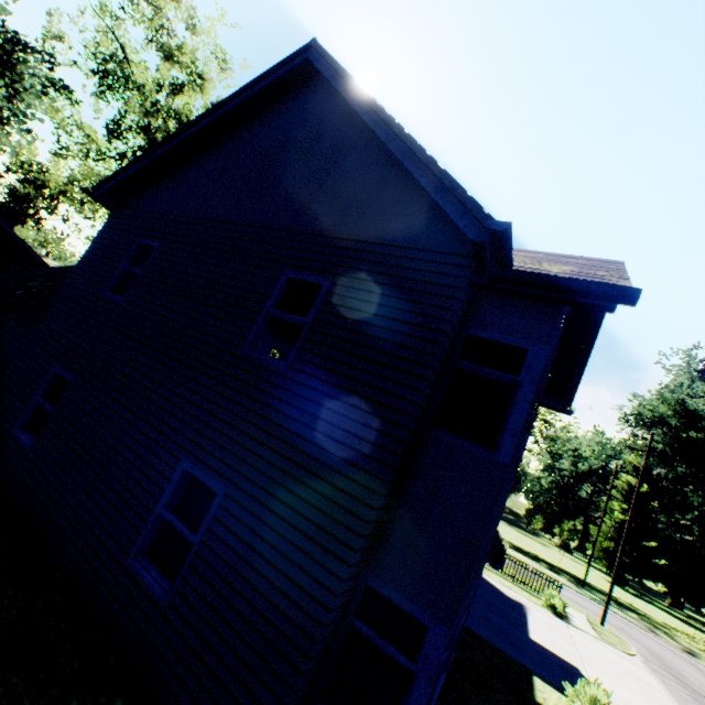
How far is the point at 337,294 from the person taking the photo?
5539 millimetres

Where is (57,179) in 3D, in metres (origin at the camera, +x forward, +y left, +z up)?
(42.62, 35.63, 20.98)

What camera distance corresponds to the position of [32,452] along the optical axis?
7.15 metres

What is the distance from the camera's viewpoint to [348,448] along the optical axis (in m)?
4.51

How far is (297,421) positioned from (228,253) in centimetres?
399

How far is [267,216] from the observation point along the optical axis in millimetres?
7012

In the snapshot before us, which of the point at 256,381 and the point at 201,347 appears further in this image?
the point at 201,347

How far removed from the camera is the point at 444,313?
4.69 meters

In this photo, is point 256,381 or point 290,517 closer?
point 290,517

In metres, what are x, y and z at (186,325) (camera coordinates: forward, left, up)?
(6.72, 3.16, 0.51)

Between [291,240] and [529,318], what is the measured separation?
4207 mm

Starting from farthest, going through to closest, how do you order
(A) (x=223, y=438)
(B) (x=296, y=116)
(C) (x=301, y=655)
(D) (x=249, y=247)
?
(B) (x=296, y=116), (D) (x=249, y=247), (A) (x=223, y=438), (C) (x=301, y=655)

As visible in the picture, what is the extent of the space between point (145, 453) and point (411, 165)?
624 cm

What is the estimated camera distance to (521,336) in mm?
4715

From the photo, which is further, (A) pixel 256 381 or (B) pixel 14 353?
(B) pixel 14 353

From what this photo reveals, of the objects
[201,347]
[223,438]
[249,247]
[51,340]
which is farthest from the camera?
[51,340]

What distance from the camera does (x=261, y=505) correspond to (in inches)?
185

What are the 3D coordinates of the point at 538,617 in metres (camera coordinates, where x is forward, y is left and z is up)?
(16.31, -8.59, -12.26)

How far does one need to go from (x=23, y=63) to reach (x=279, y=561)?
1144 inches

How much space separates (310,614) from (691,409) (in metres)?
56.9

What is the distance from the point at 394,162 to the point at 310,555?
6183mm

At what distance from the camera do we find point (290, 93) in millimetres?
8445

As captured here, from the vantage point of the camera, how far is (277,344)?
16.6m
